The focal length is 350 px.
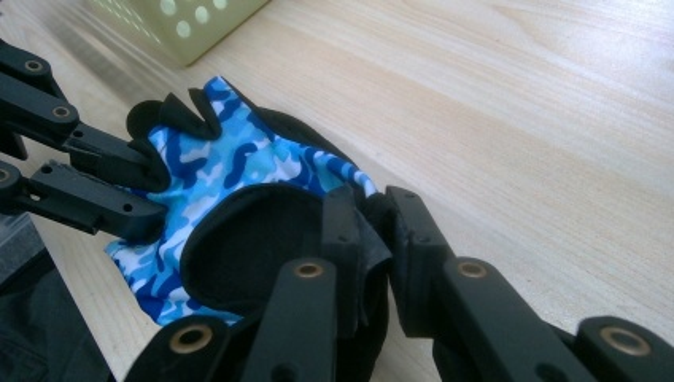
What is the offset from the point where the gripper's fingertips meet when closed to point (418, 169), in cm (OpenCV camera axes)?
(2.8, -1.6, 4.2)

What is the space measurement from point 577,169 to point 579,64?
0.059 metres

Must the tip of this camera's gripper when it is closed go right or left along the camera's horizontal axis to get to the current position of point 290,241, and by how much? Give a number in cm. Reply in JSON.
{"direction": "left", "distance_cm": 2.2}

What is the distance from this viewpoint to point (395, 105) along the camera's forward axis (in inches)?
6.89

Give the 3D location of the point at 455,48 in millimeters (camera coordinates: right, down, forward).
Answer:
(64, -76, 185)

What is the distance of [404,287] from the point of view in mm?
75

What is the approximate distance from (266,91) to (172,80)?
74 millimetres

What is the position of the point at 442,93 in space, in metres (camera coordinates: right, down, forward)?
(0.053, -0.049, 0.172)

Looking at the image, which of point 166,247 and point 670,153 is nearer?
point 166,247

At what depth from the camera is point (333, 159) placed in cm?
9.8

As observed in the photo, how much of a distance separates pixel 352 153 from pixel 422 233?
0.311 feet

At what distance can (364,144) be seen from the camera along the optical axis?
16.8 cm

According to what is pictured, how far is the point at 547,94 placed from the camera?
0.158 m

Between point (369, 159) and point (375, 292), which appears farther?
point (369, 159)

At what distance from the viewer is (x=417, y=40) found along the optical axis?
0.194 metres

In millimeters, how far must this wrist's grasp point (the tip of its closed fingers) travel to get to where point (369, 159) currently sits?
55

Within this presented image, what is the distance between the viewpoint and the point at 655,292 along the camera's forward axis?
11.3 cm

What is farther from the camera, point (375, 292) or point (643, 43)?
point (643, 43)

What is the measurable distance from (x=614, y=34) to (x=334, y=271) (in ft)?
0.627

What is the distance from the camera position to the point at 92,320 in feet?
0.506

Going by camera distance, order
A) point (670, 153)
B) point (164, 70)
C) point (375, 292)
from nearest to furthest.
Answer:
point (375, 292), point (670, 153), point (164, 70)

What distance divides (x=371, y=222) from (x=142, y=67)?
230mm

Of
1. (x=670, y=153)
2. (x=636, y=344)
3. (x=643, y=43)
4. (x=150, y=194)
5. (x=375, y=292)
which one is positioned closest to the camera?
(x=636, y=344)

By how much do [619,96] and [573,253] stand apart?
0.259 ft

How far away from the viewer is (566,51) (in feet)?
0.549

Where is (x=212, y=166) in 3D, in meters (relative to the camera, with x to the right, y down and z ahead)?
(-0.038, -0.007, 0.106)

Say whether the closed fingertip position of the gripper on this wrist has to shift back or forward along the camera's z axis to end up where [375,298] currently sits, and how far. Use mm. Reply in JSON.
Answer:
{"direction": "back", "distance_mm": 26}
